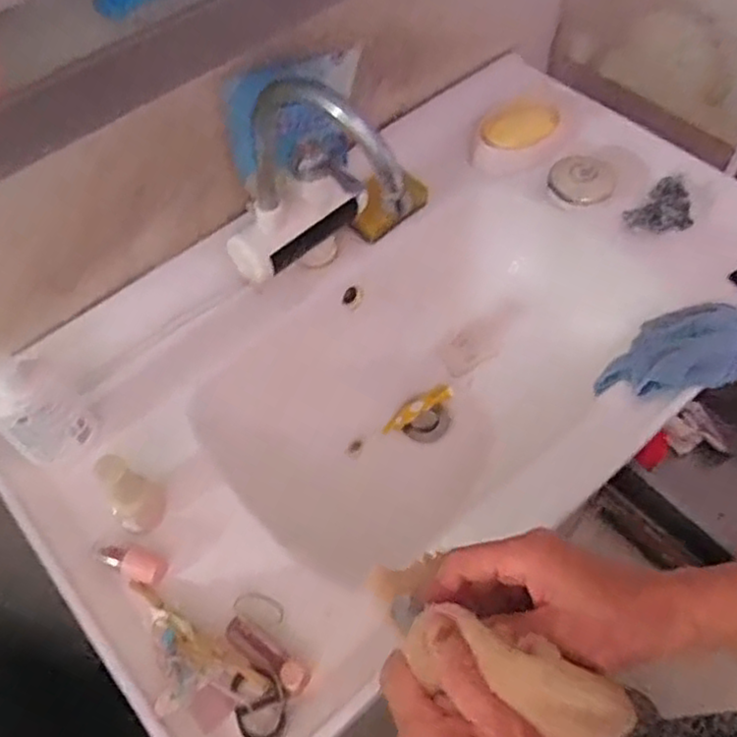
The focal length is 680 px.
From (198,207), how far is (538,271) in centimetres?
39.6

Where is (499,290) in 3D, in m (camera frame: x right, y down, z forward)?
(0.157, -0.093, 0.819)

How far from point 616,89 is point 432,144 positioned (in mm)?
246

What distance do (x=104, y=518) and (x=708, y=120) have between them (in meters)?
0.819

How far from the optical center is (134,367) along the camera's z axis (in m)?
0.681

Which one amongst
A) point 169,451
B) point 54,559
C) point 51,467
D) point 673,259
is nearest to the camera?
point 54,559

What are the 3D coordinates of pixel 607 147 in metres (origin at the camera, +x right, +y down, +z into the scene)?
(0.282, -0.260, 0.816)

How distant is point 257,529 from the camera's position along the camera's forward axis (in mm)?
590

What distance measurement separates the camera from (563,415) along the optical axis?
776mm

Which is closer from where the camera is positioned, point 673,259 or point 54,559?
point 54,559

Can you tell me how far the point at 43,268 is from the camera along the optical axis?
63.8cm

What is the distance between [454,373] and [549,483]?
18.7 centimetres

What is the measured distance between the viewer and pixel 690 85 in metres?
0.827

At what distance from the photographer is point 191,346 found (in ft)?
2.359

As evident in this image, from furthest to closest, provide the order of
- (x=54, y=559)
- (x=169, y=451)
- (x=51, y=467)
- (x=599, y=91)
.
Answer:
(x=599, y=91)
(x=169, y=451)
(x=51, y=467)
(x=54, y=559)

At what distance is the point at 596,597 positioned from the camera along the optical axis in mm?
344

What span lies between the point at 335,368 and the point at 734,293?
43.1cm

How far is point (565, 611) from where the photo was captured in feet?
1.126

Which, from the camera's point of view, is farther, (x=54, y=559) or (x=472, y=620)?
(x=54, y=559)

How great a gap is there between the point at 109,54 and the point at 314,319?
0.400 m

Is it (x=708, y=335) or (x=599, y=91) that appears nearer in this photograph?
(x=708, y=335)

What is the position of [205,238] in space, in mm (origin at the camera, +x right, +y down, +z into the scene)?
(-175, -139, 723)

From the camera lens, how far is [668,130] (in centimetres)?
88.7
